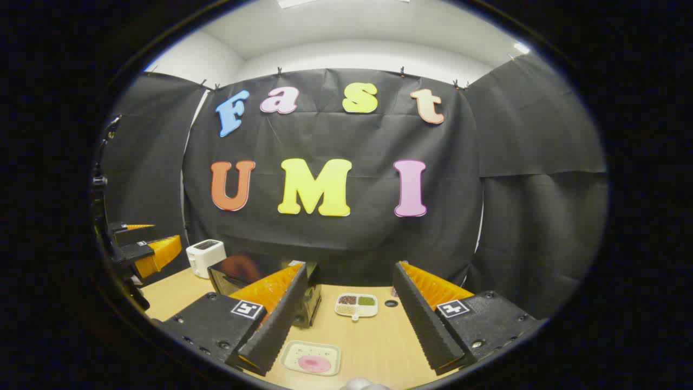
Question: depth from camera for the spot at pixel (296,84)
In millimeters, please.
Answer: It's 798 millimeters away.

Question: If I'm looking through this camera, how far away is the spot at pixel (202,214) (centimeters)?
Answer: Maybe 73.9 centimeters.

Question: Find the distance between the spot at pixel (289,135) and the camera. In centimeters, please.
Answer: 79.8 centimeters.

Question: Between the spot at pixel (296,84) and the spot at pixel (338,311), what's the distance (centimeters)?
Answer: 131.9 centimeters

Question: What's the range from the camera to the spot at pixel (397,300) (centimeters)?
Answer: Maybe 55.4 centimeters.

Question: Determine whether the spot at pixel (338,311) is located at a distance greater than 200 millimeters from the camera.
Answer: yes

